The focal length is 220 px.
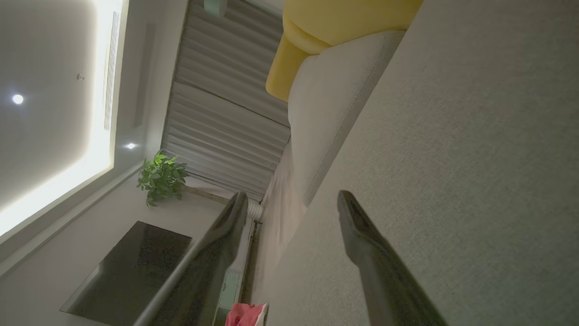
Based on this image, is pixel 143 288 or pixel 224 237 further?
pixel 143 288

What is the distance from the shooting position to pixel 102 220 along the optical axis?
2756mm

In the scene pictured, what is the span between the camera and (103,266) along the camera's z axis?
7.279 ft

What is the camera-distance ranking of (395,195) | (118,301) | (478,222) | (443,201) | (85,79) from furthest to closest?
(85,79)
(118,301)
(395,195)
(443,201)
(478,222)

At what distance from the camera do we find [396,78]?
31.7 centimetres

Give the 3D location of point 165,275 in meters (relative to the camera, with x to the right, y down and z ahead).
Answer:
(-1.346, 1.027, 2.380)

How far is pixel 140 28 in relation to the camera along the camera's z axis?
9.194 ft

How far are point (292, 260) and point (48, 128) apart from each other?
3.096 metres

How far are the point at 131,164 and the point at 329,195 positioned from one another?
4.495m

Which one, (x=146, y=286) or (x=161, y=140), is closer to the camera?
(x=146, y=286)

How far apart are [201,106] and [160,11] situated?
4.435 ft

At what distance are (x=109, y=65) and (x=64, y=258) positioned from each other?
219.7 centimetres

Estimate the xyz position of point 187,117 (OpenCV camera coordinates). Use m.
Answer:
(-1.756, -1.083, 3.808)

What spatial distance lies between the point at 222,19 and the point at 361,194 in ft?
12.801

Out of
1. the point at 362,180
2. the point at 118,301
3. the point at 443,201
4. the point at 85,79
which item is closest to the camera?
the point at 443,201

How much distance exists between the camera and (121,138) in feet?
10.885

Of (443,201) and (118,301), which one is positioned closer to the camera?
(443,201)

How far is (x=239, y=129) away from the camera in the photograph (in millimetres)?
3912

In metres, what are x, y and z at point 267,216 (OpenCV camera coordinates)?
(-0.319, 0.506, 3.205)

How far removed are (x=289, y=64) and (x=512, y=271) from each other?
2.893 m

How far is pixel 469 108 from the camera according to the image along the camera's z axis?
17.9 cm

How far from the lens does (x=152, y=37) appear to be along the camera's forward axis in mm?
3099

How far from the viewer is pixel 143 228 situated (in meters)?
2.797
